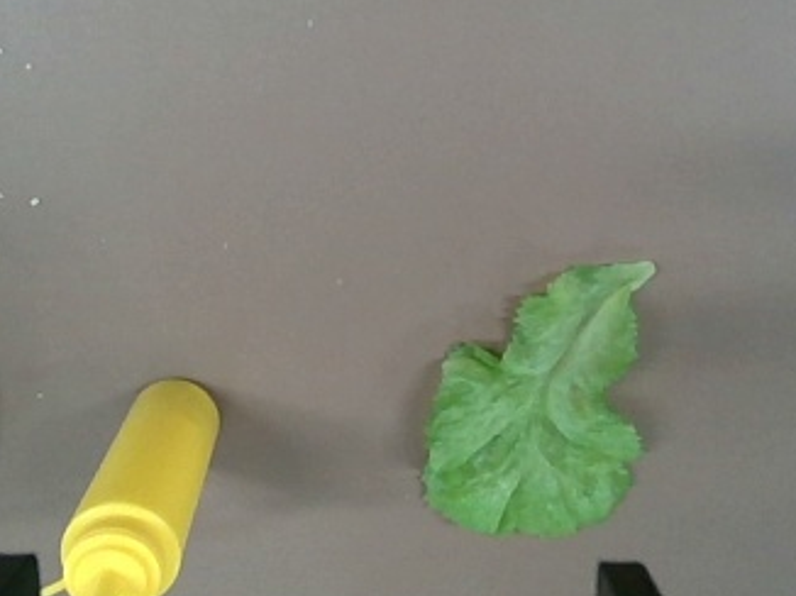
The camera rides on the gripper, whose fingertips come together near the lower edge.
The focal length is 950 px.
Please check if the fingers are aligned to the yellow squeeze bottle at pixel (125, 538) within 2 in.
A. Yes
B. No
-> B.
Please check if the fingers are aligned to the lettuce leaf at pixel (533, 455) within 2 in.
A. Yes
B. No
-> B.
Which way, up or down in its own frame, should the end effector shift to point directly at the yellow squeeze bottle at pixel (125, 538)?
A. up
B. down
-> B.
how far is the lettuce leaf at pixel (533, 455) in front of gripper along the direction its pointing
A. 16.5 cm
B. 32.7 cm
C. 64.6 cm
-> B.
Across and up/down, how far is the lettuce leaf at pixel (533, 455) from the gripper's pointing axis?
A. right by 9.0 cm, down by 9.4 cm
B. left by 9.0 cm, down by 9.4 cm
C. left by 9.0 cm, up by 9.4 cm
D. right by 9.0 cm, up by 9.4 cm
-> A.
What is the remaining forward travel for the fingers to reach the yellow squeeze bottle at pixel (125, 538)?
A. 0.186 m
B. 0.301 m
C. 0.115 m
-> A.
